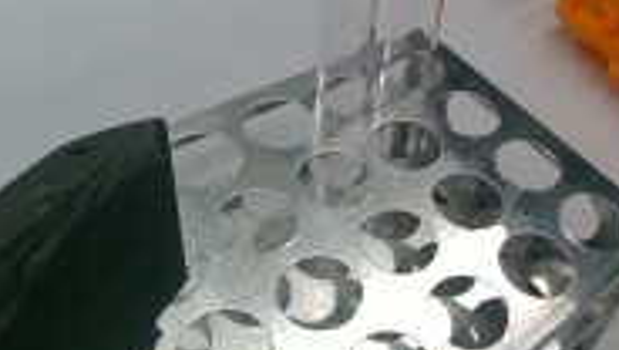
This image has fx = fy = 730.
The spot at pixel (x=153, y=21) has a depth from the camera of 13.4 inches.
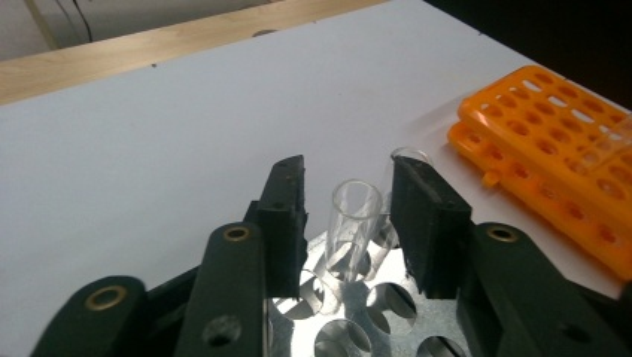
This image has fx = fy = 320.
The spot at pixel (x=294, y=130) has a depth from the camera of 10.9 inches.
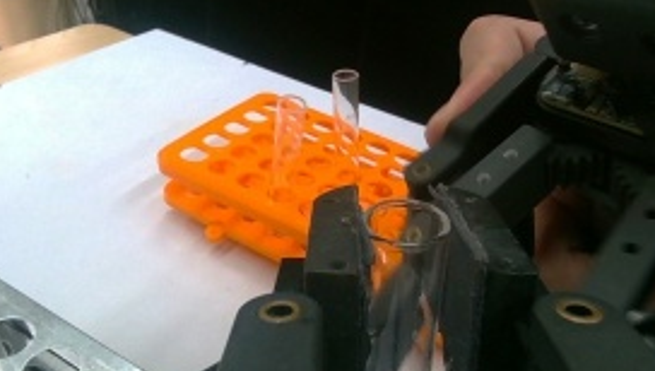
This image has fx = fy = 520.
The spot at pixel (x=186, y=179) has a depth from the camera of 12.9 inches.
